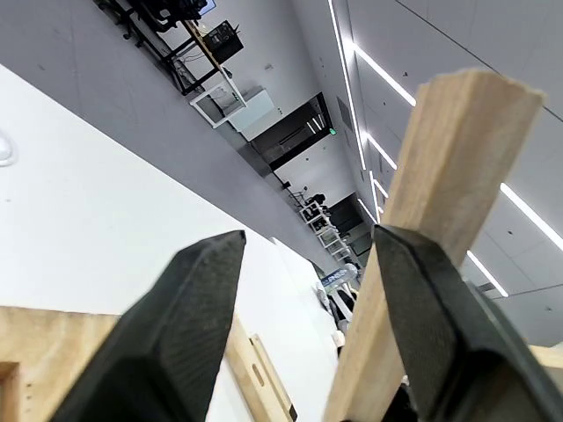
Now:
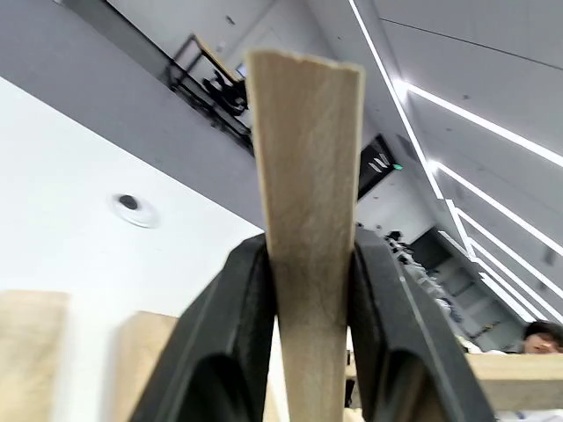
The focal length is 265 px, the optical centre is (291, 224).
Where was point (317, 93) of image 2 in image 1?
moved
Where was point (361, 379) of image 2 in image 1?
on the gripper
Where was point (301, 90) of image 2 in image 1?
moved
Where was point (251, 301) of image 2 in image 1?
on the gripper
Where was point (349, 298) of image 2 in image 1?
on the gripper
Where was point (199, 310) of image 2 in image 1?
on the gripper
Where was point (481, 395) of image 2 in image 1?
on the gripper
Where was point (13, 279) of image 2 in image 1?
out of view
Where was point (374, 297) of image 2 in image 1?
on the gripper
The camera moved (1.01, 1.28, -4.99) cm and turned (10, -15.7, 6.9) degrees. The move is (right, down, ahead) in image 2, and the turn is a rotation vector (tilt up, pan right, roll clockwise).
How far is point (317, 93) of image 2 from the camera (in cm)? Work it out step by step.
Same point in image 1: it moved, so can't triangulate
Estimated depth ≈ 6.0 cm
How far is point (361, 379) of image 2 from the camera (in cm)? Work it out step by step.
Same point in image 1: it moves with the camera, so can't triangulate
Estimated depth ≈ 6.6 cm
